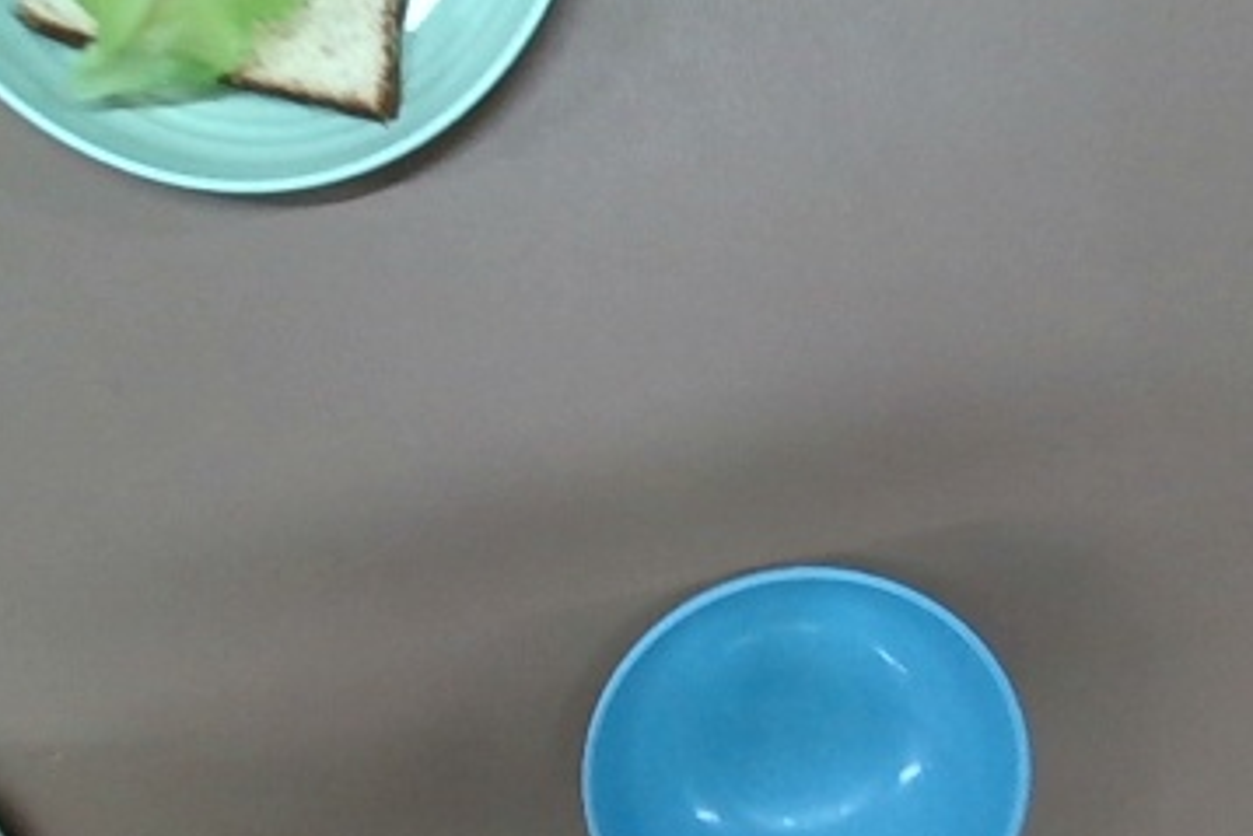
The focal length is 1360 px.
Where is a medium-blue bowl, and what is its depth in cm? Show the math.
Position in the image: (806, 753)
Edge pixels: (586, 774), (1030, 774)
Size in pixels = 1030 - 586 = 444 px
True size ≈ 13.5 cm
Depth = focal length * true size / size in pixels = 1360 * 13.5 / 444 = 41.4 cm
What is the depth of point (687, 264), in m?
0.42
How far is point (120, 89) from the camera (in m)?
0.38
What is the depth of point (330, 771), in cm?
45.9
